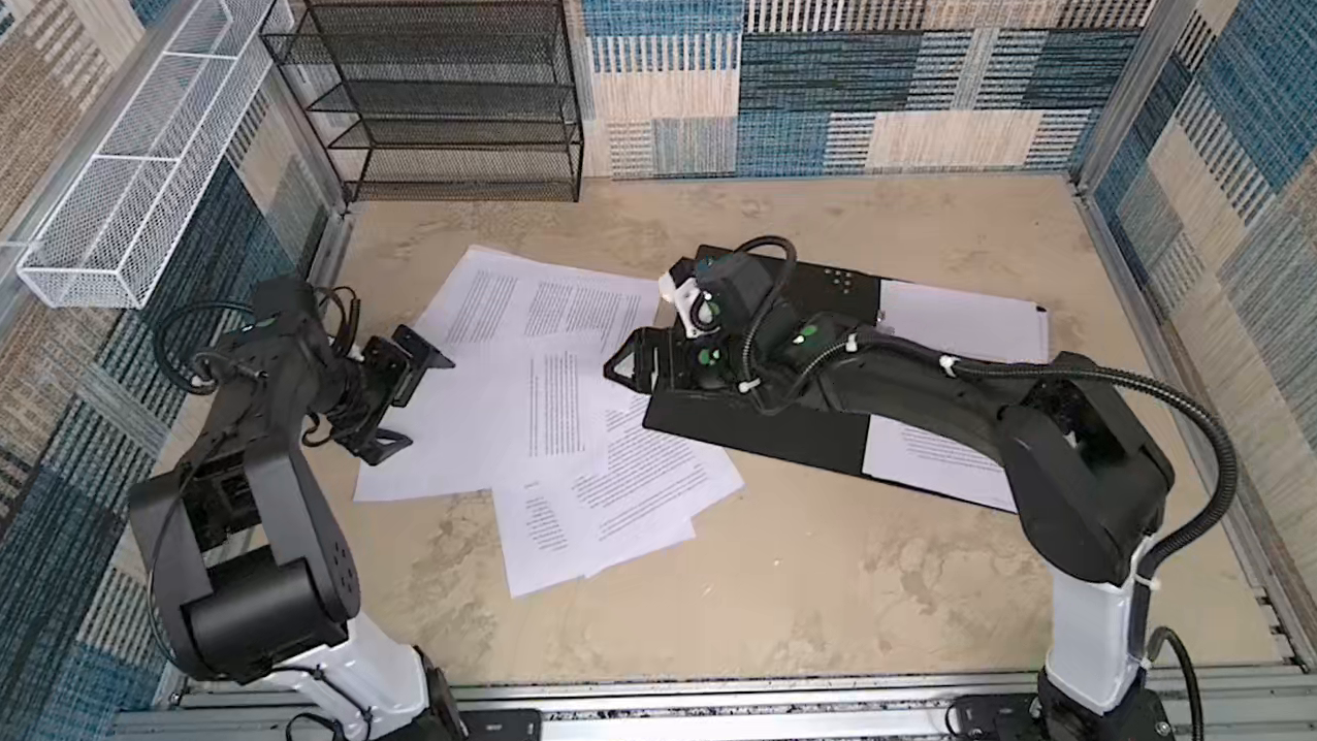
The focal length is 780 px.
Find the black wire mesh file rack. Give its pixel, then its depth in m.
(420, 82), 1.123 m
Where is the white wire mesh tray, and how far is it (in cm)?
(229, 41), 91.5 cm
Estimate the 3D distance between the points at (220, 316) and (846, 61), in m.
0.888
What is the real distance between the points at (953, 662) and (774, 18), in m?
0.797
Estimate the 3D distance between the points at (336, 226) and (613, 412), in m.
0.599
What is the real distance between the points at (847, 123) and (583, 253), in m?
0.448
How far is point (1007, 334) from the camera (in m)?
1.041
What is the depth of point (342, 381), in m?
0.752
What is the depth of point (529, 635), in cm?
83.0
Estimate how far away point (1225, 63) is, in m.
0.952
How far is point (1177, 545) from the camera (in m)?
0.514
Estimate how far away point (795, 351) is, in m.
0.684
